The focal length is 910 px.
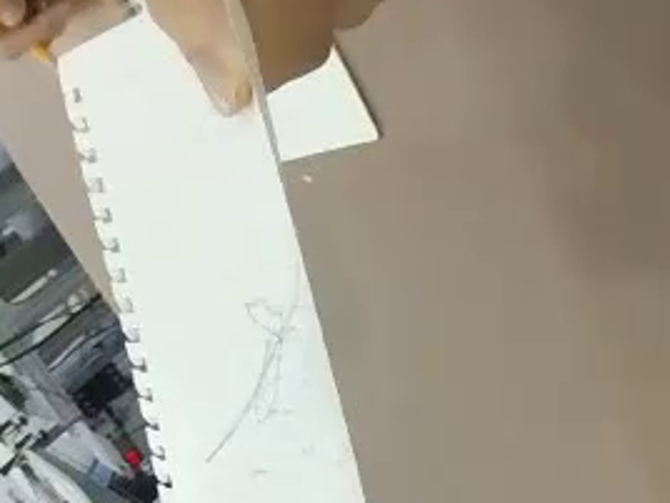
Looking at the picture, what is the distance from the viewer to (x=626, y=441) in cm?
43.3

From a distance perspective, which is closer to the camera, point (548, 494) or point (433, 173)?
point (433, 173)

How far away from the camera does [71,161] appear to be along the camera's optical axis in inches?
28.43

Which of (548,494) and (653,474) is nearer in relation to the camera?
(653,474)

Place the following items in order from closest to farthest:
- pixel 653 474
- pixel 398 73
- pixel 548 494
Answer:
pixel 398 73, pixel 653 474, pixel 548 494

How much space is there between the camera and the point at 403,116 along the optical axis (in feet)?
1.338

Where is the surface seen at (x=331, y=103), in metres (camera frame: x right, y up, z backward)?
(-0.002, 0.072, -0.440)

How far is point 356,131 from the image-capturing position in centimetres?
43.9

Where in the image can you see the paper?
[243,434]

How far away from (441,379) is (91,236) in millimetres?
404

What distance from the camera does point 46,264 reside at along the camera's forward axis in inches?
92.60

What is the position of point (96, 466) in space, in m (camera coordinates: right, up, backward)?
(-0.755, -0.656, -2.735)

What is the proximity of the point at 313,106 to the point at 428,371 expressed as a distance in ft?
0.579

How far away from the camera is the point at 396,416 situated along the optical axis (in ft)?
1.940

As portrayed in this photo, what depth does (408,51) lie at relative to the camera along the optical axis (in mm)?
381

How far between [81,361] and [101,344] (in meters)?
0.093

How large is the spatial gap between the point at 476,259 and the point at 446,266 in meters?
0.025

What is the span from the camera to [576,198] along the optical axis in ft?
1.185
